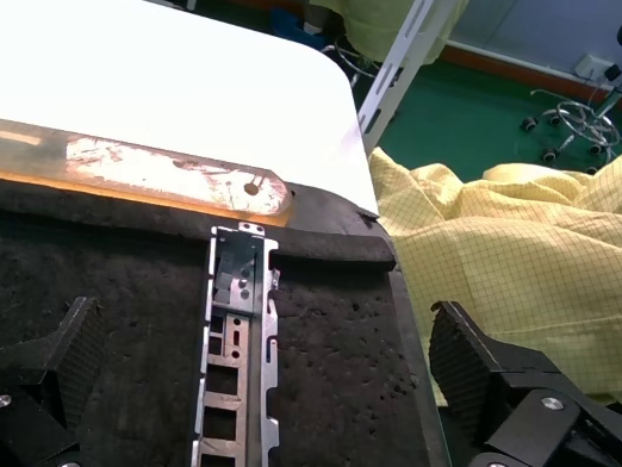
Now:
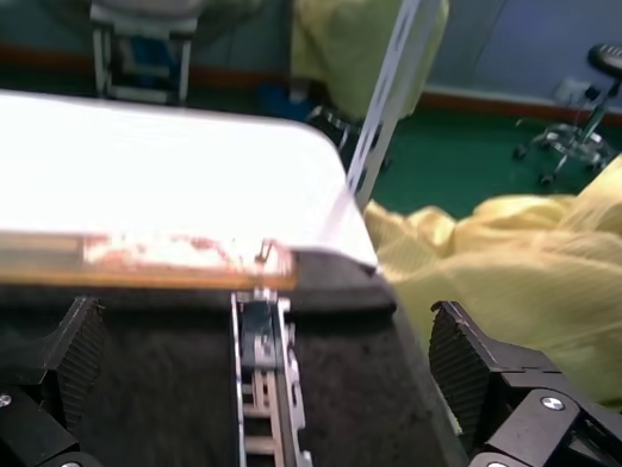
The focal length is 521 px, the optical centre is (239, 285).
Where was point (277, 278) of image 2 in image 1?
[266, 213]
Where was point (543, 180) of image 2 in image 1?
[546, 156]
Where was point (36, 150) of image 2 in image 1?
[7, 26]
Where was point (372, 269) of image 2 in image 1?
[372, 218]
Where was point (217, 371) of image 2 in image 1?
[184, 308]
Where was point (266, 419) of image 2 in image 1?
[232, 371]
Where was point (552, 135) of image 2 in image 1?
[564, 111]
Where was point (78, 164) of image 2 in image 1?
[55, 50]
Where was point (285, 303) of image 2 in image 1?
[272, 243]
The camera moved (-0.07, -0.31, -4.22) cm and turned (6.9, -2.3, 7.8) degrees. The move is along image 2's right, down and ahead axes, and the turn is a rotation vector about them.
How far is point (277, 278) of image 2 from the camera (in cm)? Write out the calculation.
Match in image 1: (266, 213)
Lens distortion: small
Corrected for the turn = (266, 213) rotated by (-6.9, 2.3, -7.8) degrees = (281, 272)
Disparity in y = 272 - 278 = -6 px, too small to triangulate
Depth ~ 35.2 cm
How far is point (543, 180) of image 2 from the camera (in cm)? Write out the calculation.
Match in image 1: (546, 156)
Lens distortion: small
Corrected for the turn = (546, 156) rotated by (-6.9, 2.3, -7.8) degrees = (550, 177)
Disparity in x = 550 - 543 = 7 px, too small to triangulate
Depth ~ 234.2 cm
